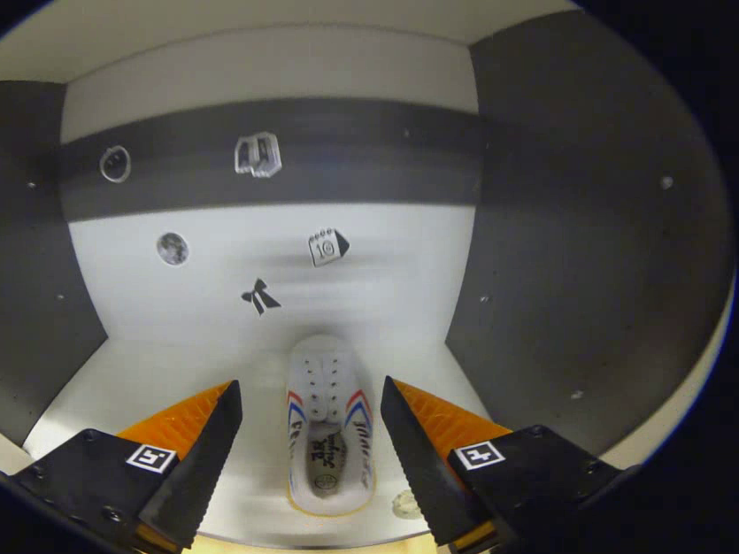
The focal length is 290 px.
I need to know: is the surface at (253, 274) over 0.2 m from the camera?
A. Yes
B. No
A
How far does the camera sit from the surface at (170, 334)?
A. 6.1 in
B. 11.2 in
B
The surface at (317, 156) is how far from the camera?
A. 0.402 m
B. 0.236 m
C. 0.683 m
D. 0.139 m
B
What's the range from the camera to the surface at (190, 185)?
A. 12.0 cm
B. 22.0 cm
B
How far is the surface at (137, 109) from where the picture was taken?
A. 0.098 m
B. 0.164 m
B
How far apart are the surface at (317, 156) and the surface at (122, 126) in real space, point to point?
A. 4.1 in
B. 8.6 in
B
